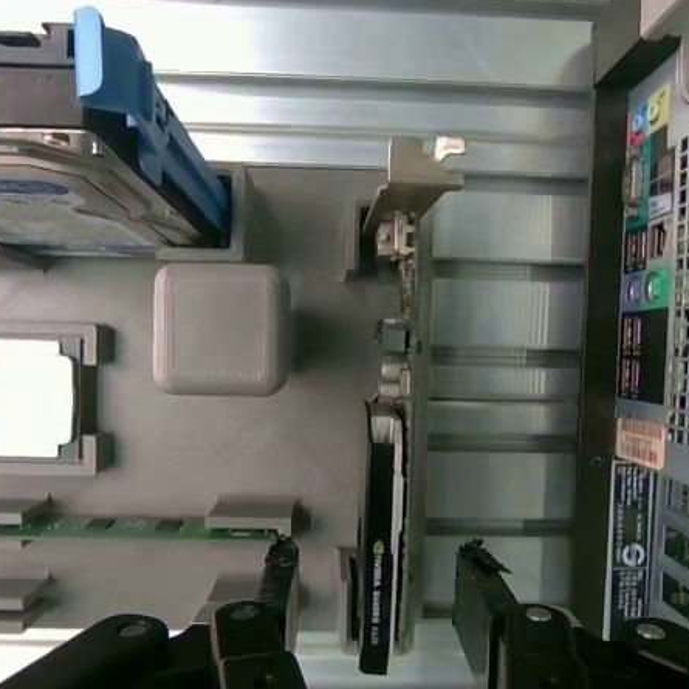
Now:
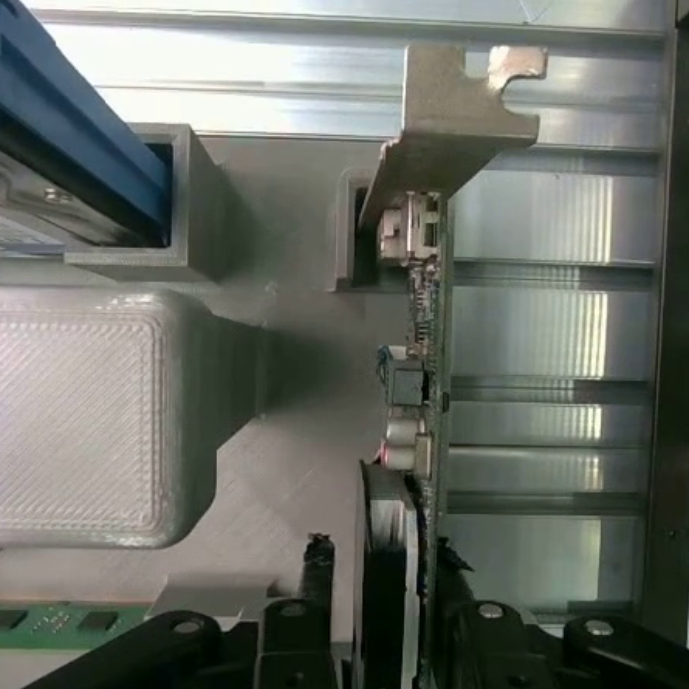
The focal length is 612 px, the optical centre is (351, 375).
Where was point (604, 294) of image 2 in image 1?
[547, 284]
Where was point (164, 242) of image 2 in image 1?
[223, 244]
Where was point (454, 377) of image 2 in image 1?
[434, 347]
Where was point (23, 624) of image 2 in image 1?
[115, 526]
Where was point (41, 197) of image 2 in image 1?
[160, 215]
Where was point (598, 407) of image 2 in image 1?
[543, 370]
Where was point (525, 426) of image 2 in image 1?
[489, 385]
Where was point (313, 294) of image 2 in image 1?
[328, 284]
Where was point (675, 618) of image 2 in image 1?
[599, 527]
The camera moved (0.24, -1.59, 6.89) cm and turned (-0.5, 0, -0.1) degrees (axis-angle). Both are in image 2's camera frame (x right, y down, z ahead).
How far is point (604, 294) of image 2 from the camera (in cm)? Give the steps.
Same point in image 1: (547, 284)
Lens distortion: small
Corrected for the turn = (547, 284) rotated by (0.5, 0, 0.1) degrees = (547, 279)
Parallax in x = 547 − 604 = -57 px
Pixels from centre = 547 − 351 = 196 px
Depth = (focal length × move right − pixels from centre × move ahead) / parallax = (612 × 0.24 − 196 × 6.89) / (-57) = (146.88 − 1350.44) / (-57) = -1203.56 / (-57) = 21.1 cm
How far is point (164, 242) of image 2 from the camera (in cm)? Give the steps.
Same point in image 1: (223, 244)
Lens distortion: small
Corrected for the turn = (223, 244) rotated by (0.5, 0, 0.1) degrees = (223, 238)
Parallax in x = 223 − 164 = 59 px
Pixels from centre = 223 − 351 = -128 px
Depth = (focal length × move right − pixels from centre × move ahead) / parallax = (612 × 0.24 − (-128) × 6.89) / 59 = (146.88 − (-881.92)) / 59 = 1028.8 / 59 = 17.4 cm
